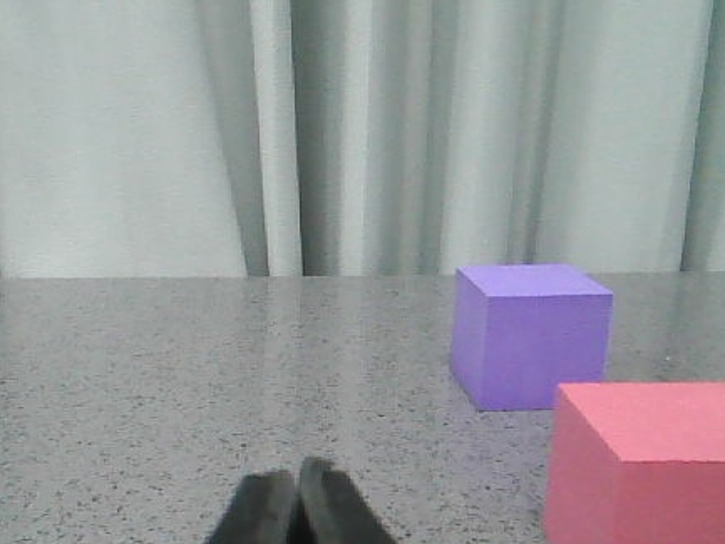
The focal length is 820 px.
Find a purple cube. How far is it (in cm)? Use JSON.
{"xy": [531, 322], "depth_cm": 39.3}
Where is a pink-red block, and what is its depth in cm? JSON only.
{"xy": [683, 502], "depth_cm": 23.7}
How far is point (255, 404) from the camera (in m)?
0.417
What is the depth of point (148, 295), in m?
0.610
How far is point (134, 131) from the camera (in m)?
0.623
